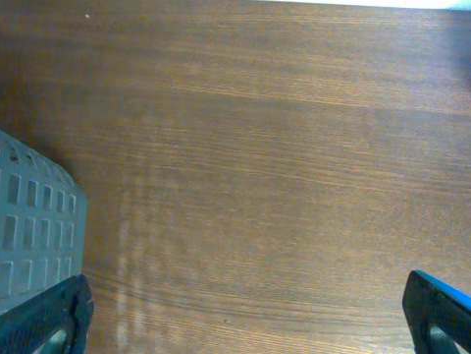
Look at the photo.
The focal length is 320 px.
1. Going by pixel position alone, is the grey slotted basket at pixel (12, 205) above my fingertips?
Yes
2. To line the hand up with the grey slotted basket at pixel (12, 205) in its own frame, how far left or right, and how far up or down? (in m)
Left: 0.197 m, down: 0.063 m
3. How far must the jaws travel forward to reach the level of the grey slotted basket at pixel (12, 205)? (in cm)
15.4 cm
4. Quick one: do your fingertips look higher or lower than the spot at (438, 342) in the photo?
Higher
